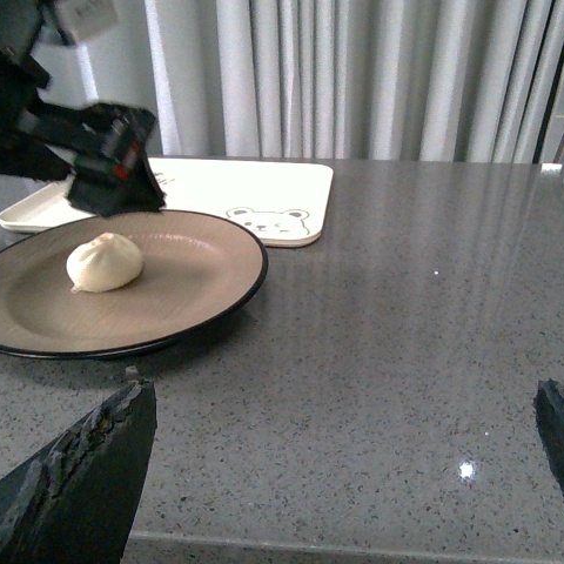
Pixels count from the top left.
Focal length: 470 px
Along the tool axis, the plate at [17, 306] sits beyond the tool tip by 20.8 centimeters.
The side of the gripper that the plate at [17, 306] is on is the left.
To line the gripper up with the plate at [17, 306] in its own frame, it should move 21.2 centimeters left and 11.0 centimeters down.
